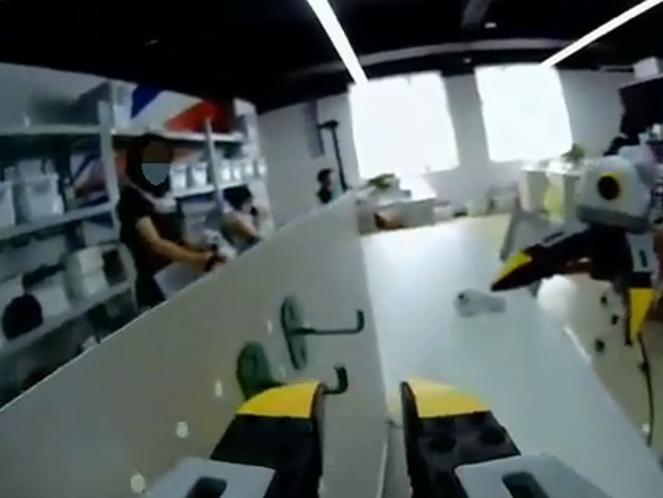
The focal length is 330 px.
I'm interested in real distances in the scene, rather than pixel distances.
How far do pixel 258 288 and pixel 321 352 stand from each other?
0.316 ft

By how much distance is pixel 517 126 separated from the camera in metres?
4.46

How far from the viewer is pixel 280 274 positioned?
0.18 m

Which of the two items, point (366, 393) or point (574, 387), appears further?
point (574, 387)

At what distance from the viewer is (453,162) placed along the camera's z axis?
15.823 ft

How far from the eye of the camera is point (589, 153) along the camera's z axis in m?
4.22

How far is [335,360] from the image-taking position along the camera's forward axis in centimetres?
26.0

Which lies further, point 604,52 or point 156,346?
point 604,52

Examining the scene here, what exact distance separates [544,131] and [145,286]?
221.83 inches

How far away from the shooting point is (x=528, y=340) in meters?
0.60

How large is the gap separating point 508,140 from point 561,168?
1.05m

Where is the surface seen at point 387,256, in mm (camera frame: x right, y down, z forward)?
(245, 36, 1464)

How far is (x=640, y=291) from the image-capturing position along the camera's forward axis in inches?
6.59

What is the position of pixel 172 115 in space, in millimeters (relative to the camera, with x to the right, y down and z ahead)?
(-1890, -1510, 3364)

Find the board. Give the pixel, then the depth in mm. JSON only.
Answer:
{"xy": [132, 423], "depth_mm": 71}

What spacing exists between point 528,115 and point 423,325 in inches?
203.39

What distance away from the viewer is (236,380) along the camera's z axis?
0.13m

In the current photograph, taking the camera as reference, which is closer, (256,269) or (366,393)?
(256,269)
